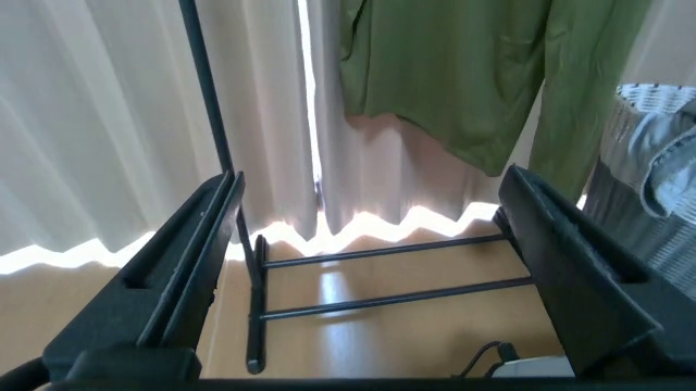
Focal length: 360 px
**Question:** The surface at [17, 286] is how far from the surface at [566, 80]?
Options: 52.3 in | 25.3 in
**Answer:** 52.3 in

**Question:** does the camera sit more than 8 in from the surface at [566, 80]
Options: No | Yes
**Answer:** Yes

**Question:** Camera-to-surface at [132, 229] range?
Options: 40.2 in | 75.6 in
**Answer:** 40.2 in

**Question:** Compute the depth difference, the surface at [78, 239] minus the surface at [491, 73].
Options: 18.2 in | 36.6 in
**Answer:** 18.2 in

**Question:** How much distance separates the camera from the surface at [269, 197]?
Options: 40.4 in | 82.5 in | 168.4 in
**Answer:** 40.4 in

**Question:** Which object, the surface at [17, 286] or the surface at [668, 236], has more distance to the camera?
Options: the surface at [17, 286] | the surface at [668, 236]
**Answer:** the surface at [17, 286]

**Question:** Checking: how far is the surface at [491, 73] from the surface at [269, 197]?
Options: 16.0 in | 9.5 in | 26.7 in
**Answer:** 26.7 in

